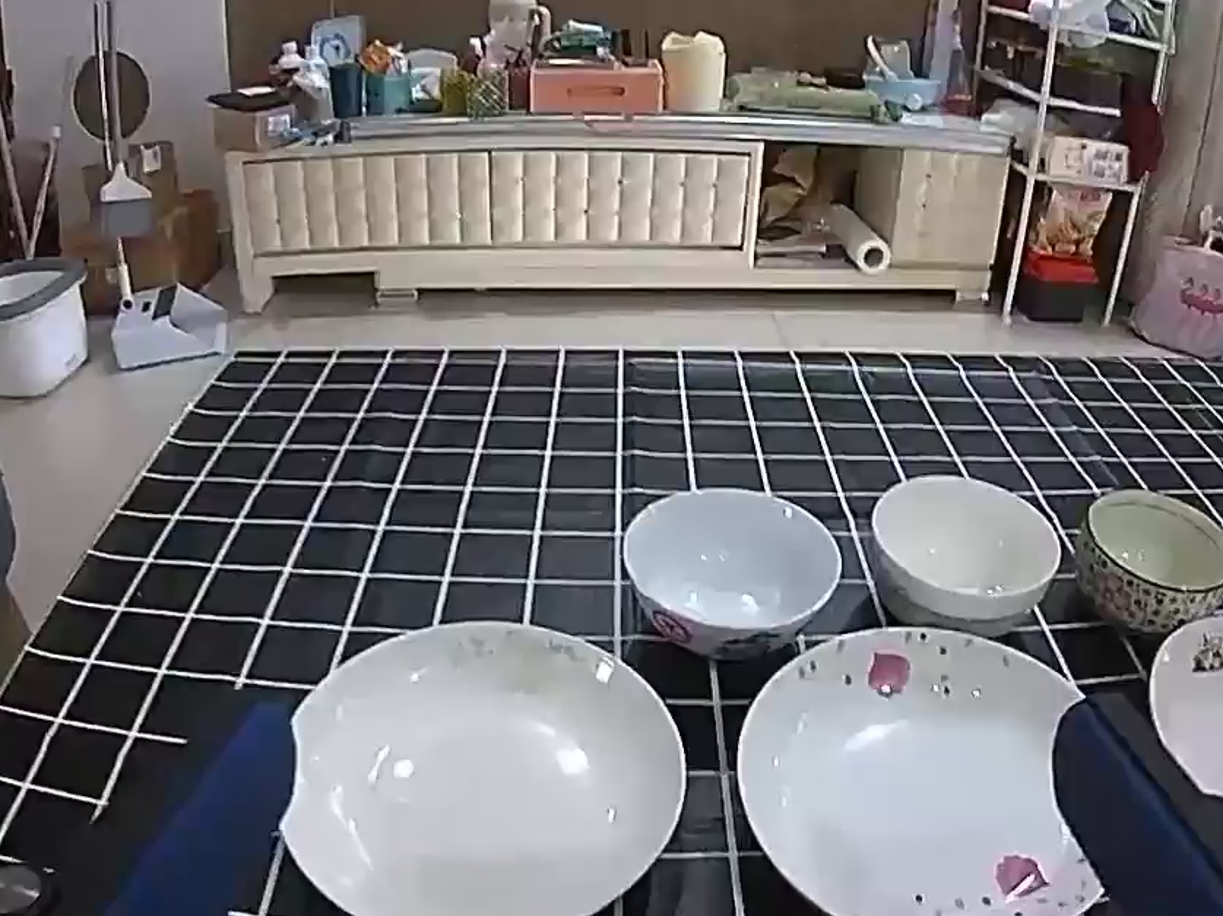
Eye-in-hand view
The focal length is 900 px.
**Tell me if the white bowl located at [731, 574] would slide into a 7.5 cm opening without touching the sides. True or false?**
false

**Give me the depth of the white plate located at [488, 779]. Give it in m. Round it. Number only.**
0.37

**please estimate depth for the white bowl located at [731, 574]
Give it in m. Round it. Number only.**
0.48

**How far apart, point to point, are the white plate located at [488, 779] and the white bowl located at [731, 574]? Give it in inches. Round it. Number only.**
7

